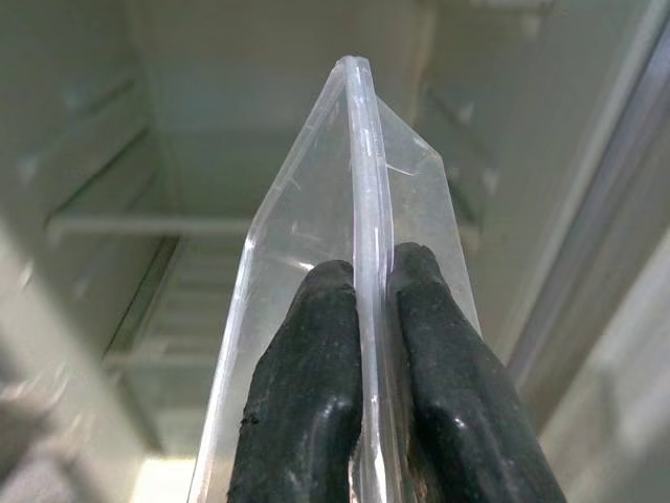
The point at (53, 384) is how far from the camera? The depth of the point at (53, 384) is 14.3 inches.
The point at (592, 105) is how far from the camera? The depth of the point at (592, 105) is 9.0 inches.
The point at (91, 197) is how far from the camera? The depth of the point at (91, 197) is 16.1 inches.
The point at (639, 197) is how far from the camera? The depth of the point at (639, 197) is 7.8 inches.
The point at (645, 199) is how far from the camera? The depth of the point at (645, 199) is 7.7 inches.
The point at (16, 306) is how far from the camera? The depth of the point at (16, 306) is 12.6 inches.
